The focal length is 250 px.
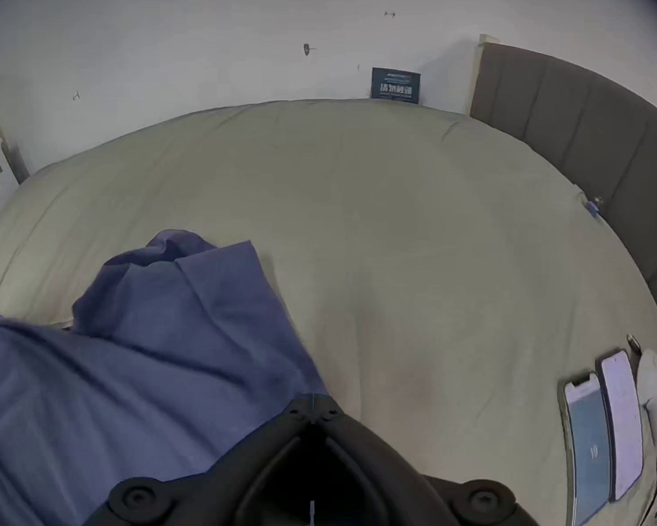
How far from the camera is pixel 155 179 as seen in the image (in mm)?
326

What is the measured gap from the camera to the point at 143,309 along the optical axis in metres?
0.17

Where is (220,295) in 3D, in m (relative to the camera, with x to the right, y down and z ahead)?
(-0.081, 0.023, 0.176)

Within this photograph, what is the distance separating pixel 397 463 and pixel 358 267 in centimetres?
15.8

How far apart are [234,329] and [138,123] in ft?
3.42

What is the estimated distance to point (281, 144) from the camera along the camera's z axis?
0.39 meters

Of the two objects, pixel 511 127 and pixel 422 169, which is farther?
pixel 511 127

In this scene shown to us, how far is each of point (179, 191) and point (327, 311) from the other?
0.27 m

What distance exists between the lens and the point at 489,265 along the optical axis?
21.0 centimetres

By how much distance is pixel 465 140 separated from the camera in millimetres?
446

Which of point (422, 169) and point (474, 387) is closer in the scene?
point (474, 387)

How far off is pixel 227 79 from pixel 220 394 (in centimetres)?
93.7

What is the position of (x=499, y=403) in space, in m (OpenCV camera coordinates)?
(0.120, 0.093, 0.129)

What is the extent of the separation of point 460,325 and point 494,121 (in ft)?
2.46

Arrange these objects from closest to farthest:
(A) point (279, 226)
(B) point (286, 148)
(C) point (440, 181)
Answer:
(A) point (279, 226) < (C) point (440, 181) < (B) point (286, 148)

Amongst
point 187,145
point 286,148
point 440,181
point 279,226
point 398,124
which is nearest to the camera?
point 279,226

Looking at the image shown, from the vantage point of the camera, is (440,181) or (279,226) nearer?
(279,226)

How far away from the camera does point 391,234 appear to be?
0.23 m

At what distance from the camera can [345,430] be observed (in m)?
0.07

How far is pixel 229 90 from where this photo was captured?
70.2 centimetres

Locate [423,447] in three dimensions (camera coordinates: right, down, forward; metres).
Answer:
(0.058, 0.106, 0.115)

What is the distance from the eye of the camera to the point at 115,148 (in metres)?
0.52

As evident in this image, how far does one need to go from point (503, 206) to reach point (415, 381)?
26.7 cm
